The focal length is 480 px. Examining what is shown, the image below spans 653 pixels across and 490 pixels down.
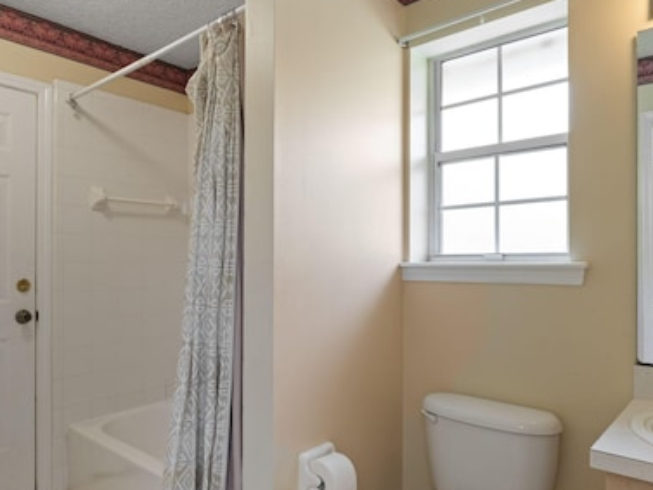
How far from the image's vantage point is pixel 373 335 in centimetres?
184

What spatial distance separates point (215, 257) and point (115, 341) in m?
1.40

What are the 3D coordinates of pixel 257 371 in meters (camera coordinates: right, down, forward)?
(-0.22, 0.39, 1.48)

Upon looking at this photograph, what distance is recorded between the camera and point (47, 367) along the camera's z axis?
2.38m

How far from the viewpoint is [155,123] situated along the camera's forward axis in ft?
9.34

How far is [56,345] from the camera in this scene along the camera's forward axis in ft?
7.92

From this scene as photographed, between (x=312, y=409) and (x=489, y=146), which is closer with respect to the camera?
(x=312, y=409)

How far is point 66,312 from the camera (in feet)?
8.05

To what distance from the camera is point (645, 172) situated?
1.50 m

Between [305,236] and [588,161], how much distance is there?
952 mm

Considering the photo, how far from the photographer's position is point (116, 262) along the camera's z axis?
8.74 feet

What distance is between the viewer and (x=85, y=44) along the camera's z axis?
2.60m

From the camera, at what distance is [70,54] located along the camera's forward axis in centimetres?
254

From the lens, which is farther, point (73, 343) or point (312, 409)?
point (73, 343)

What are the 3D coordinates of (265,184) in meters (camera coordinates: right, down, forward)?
(-0.19, -0.18, 1.47)

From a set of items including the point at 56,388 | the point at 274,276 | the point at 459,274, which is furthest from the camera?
the point at 56,388

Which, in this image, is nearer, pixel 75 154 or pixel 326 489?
pixel 326 489

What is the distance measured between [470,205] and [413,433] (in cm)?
96

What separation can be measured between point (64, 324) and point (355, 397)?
5.32 feet

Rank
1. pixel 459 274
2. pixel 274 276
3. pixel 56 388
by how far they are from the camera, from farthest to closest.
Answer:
pixel 56 388, pixel 459 274, pixel 274 276

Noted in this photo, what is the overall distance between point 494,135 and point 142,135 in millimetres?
1932

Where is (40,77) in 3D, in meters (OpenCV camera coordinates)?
(-1.44, -0.84, 2.43)

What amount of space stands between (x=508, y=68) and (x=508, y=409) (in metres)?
1.28
